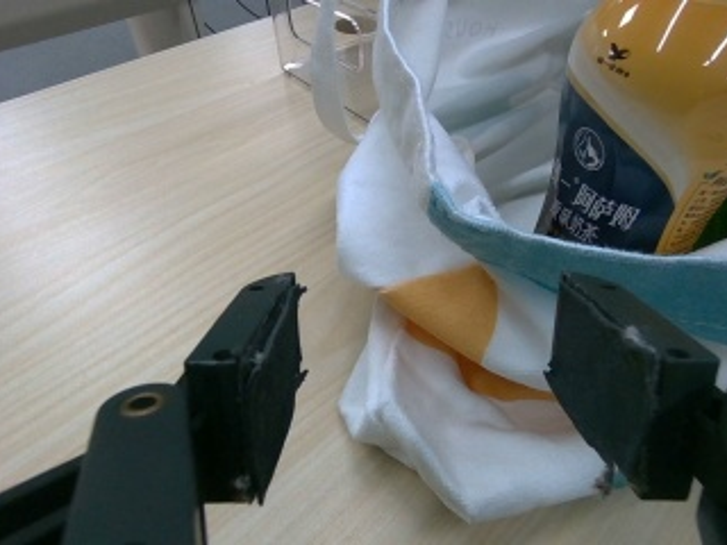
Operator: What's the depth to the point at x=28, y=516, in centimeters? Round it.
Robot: 6
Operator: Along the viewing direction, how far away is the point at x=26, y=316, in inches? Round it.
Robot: 9
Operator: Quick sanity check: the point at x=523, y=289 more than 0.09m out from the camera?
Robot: Yes
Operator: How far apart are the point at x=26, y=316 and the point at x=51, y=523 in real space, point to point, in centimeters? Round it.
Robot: 21
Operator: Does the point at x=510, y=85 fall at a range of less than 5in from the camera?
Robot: No
